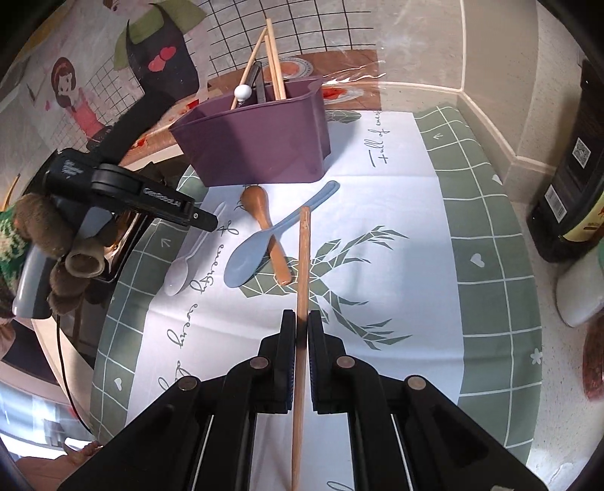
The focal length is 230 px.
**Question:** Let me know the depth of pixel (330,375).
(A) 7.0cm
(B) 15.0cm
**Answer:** (A)

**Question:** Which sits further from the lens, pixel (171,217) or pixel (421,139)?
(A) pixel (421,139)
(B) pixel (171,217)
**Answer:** (A)

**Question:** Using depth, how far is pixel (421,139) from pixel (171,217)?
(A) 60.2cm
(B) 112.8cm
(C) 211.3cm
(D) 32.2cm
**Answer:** (D)

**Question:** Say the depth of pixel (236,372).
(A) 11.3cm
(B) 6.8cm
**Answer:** (B)

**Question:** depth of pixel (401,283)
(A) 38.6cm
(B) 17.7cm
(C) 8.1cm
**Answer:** (B)

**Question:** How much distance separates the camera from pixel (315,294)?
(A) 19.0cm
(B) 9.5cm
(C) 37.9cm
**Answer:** (A)

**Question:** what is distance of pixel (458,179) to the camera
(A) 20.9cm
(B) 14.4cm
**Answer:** (A)

